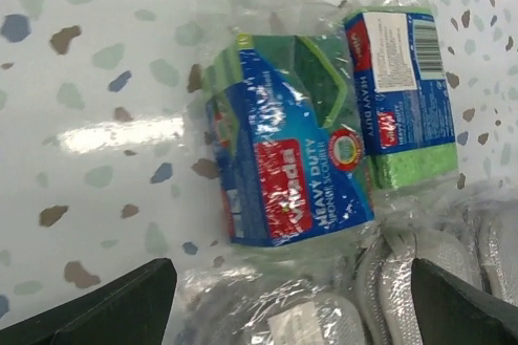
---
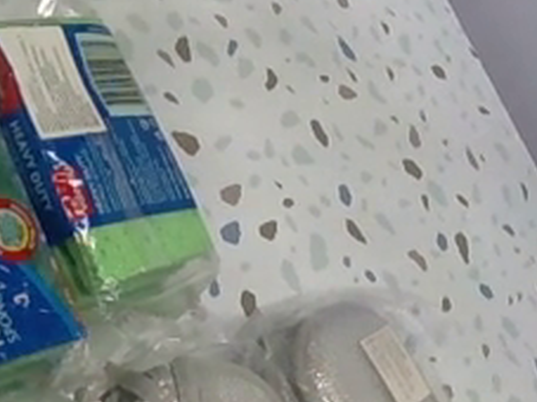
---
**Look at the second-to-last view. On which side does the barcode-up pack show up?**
right

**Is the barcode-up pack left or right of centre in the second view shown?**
left

